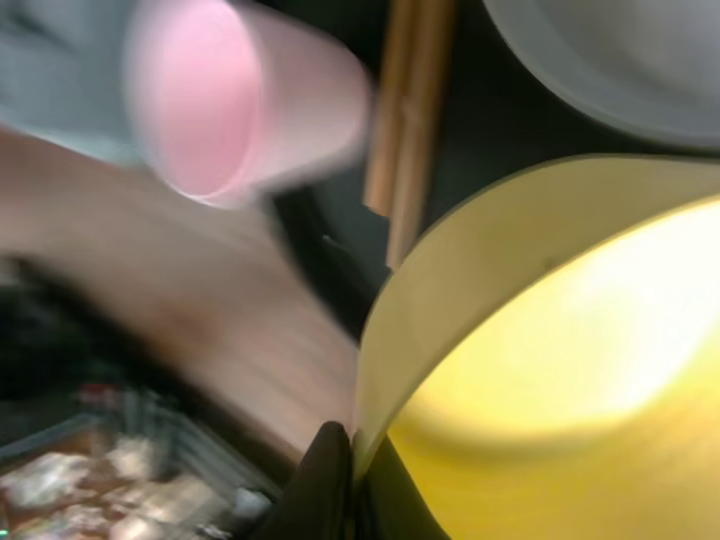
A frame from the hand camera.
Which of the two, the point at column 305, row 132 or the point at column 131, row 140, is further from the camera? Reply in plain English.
The point at column 131, row 140 is further.

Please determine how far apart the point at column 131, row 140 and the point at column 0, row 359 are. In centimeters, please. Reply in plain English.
About 22.8 centimetres.

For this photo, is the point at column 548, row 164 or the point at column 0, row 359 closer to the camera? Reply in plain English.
That would be the point at column 548, row 164.

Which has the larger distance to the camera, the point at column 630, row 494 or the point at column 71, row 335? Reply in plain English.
It would be the point at column 71, row 335.

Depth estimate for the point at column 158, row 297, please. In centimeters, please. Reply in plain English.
40.3 centimetres or so.

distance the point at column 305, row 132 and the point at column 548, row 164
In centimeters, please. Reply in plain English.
Best guess: 9.9 centimetres.

